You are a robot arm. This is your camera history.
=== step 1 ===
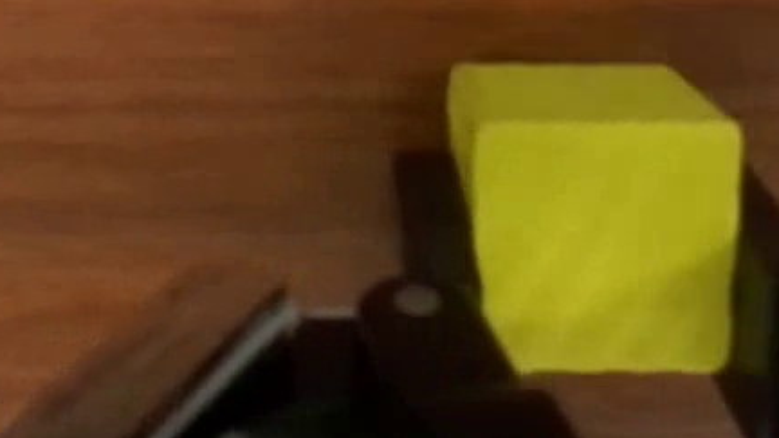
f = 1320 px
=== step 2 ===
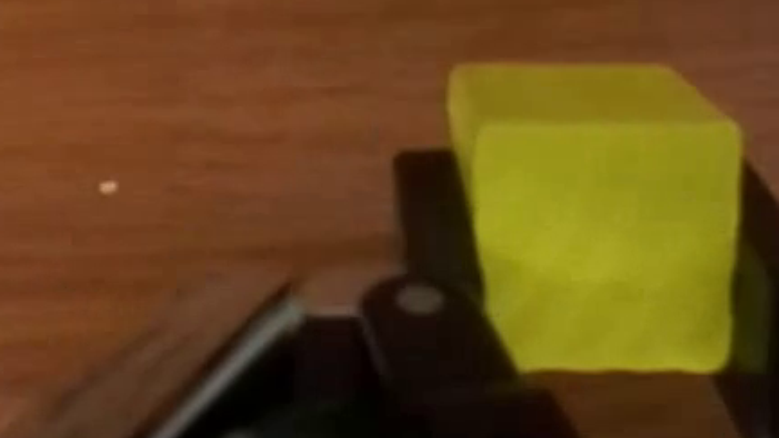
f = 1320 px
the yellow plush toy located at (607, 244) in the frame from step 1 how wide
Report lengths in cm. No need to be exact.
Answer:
3 centimetres
